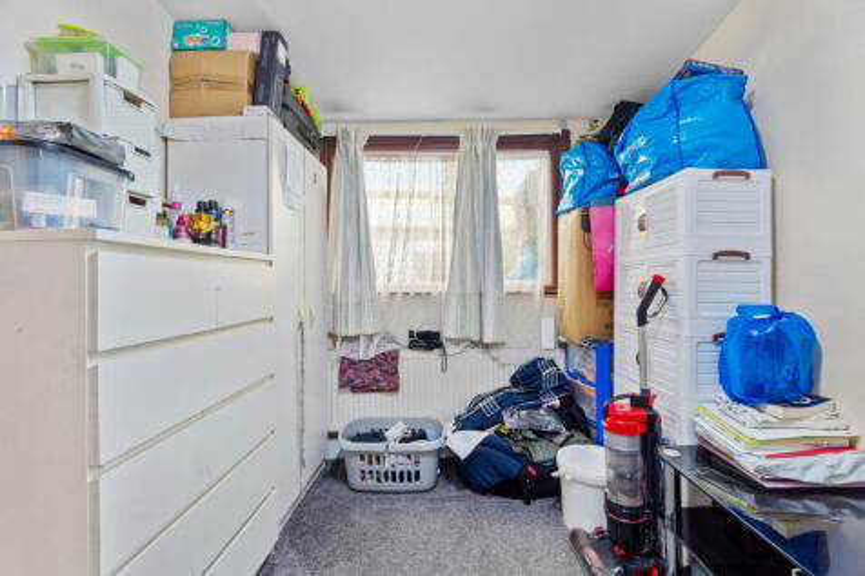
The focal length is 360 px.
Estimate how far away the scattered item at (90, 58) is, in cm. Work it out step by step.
Endpoints: (26, 45), (140, 65)
Physical size ≈ 32.7 cm
Size in pixels = √((140 - 26)² + (65 - 45)²) = 116 px
Distance = focal length × physical size / size in pixels = 360 × 32.7 / 116 = 101.5 cm
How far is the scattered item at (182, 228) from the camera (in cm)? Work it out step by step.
Endpoints: (180, 212), (184, 239)
Physical size ≈ 9.1 cm
Size in pixels = √((184 - 180)² + (239 - 212)²) = 27 px
Distance = focal length × physical size / size in pixels = 360 × 9.1 / 27 = 121.3 cm
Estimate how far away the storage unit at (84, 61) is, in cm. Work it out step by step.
Endpoints: (27, 48), (141, 67)
Physical size ≈ 33.4 cm
Size in pixels = √((141 - 27)² + (67 - 48)²) = 116 px
Distance = focal length × physical size / size in pixels = 360 × 33.4 / 116 = 103.7 cm
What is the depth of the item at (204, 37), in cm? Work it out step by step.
Endpoints: (172, 31), (230, 30)
Physical size ≈ 27.2 cm
Size in pixels = √((230 - 172)² + (31 - 30)²) = 58 px
Distance = focal length × physical size / size in pixels = 360 × 27.2 / 58 = 168.8 cm
